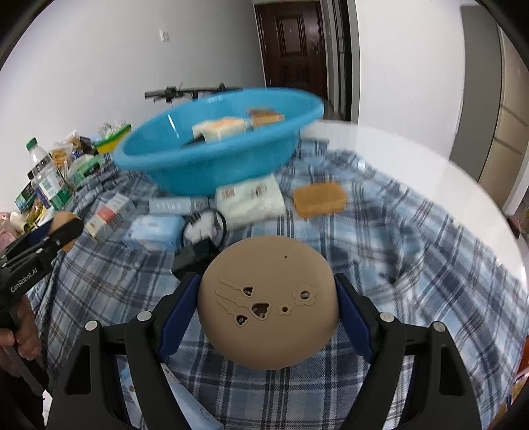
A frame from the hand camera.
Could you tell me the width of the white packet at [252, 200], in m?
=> Approximately 0.07 m.
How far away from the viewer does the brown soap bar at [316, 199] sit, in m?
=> Approximately 0.22 m.
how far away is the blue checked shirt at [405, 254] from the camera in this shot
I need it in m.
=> Approximately 0.15 m.
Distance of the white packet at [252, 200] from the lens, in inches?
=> Approximately 9 in.
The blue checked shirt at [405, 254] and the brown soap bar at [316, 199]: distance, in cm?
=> Approximately 11 cm.
